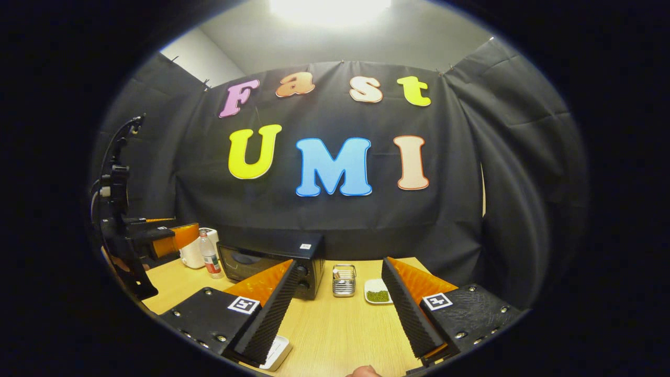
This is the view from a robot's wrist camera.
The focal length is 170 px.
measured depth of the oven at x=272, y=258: 41 cm
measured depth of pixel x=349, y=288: 45 cm
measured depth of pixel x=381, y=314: 32 cm
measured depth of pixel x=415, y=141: 73 cm
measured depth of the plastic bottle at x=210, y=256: 44 cm
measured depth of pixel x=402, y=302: 8 cm
